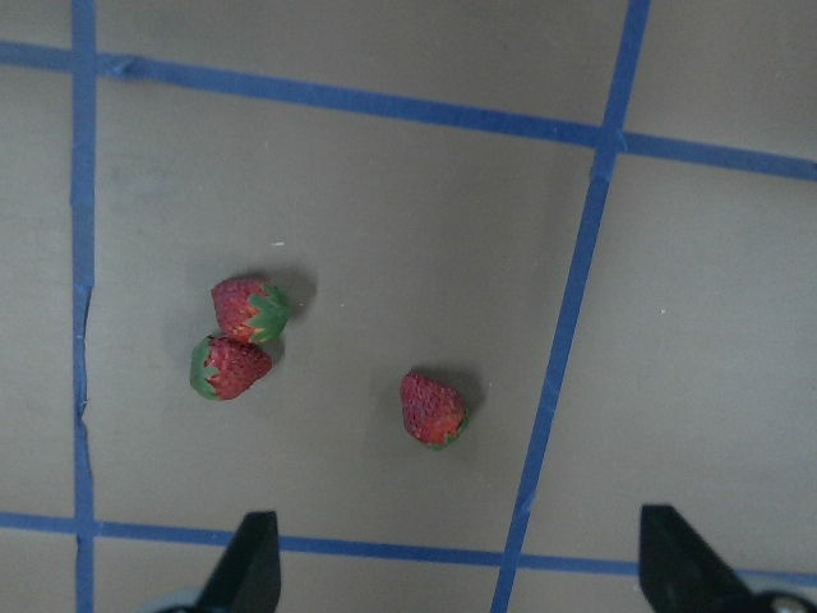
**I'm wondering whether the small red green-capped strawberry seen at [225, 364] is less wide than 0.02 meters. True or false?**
False.

